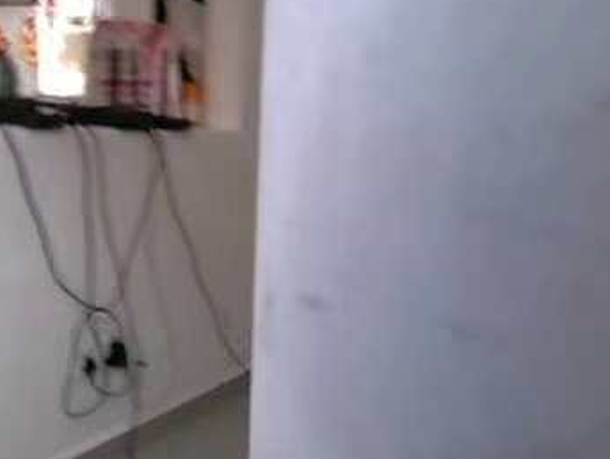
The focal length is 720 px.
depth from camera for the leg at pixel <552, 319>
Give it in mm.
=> approx. 38 mm
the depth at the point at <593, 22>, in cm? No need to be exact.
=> approx. 3 cm
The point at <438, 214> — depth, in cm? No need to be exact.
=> approx. 4 cm
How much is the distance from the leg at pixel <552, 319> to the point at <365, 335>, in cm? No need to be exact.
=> approx. 1 cm
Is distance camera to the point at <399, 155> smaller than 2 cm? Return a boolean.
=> false
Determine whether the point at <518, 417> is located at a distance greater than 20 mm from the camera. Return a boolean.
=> true
